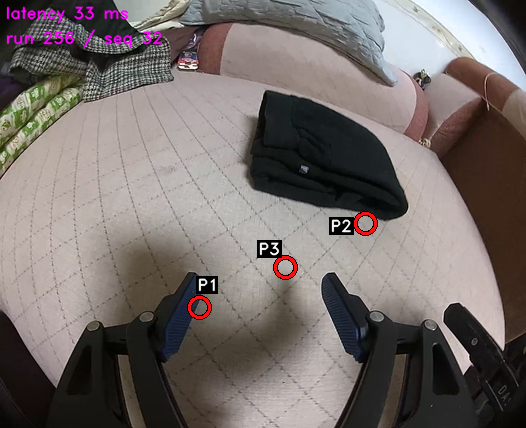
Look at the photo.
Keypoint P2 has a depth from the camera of 8 inches.
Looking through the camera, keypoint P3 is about 6 inches away.
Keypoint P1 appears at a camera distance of 5 inches.
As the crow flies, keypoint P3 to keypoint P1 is 3 inches.
